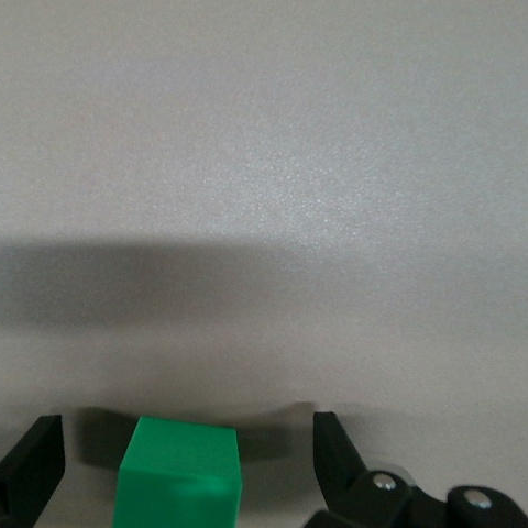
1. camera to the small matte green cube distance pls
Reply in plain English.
The depth at the small matte green cube is 12.6 cm.
